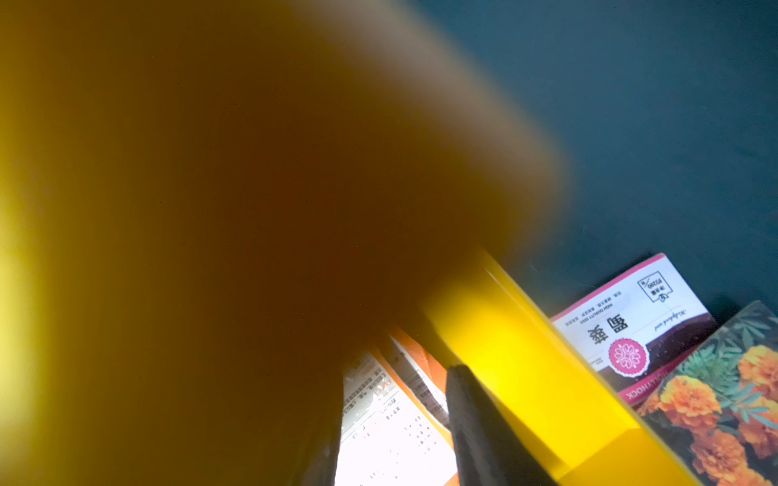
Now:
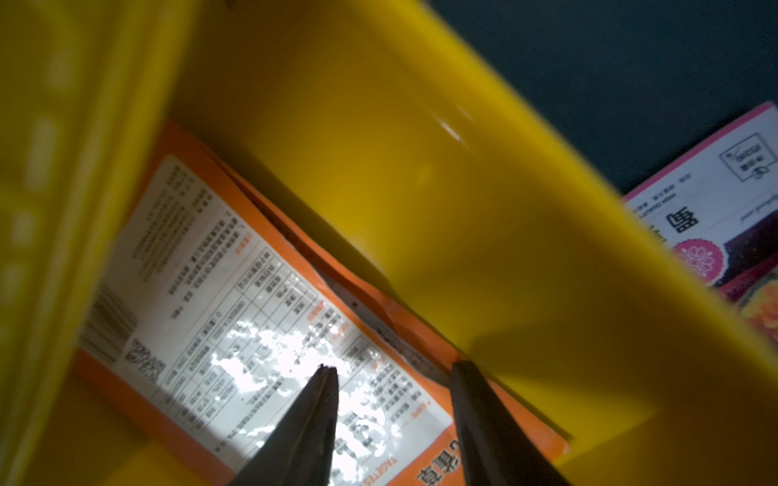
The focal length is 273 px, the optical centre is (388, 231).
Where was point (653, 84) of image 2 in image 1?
[594, 229]
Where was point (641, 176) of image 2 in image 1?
[589, 288]
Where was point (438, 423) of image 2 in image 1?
[443, 457]
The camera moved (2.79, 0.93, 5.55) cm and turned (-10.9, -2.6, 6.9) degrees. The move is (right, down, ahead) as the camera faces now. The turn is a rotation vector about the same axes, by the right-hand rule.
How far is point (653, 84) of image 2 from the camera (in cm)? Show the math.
In image 1: (594, 229)
Lens distortion: small, but non-square pixels can throw off triangulation
Depth: about 12.9 cm
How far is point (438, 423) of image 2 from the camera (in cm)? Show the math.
In image 1: (443, 457)
Lens distortion: small, but non-square pixels can throw off triangulation
Depth: about 10.4 cm
